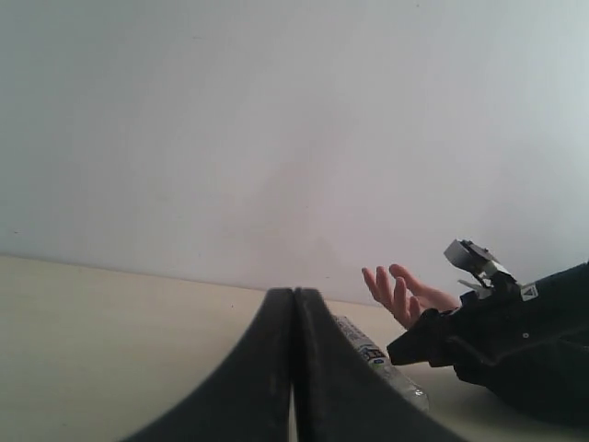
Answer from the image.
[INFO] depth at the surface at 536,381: 0.618 m.
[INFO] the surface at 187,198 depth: 0.687 m.
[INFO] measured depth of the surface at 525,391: 0.629 m.
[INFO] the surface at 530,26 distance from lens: 0.838 m.
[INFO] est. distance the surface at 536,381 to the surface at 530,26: 0.614 m.
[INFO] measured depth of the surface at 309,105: 0.716 m.
